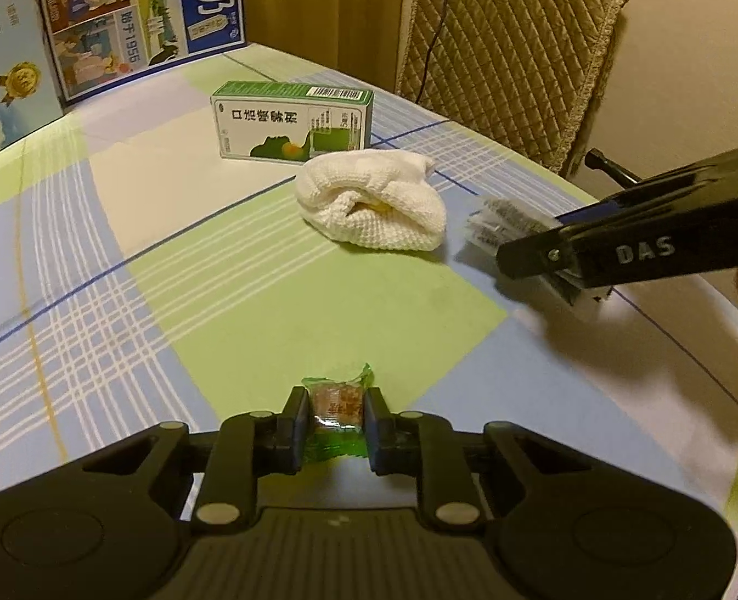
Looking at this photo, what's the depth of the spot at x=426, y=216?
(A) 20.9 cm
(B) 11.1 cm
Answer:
(A) 20.9 cm
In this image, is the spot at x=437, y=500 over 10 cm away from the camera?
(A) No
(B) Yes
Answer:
(A) No
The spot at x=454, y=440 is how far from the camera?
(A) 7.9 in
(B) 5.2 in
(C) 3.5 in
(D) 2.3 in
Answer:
(C) 3.5 in
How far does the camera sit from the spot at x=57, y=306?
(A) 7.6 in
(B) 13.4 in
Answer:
(A) 7.6 in
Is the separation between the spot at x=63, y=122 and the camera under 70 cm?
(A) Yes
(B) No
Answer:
(A) Yes
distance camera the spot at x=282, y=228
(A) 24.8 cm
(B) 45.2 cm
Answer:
(A) 24.8 cm
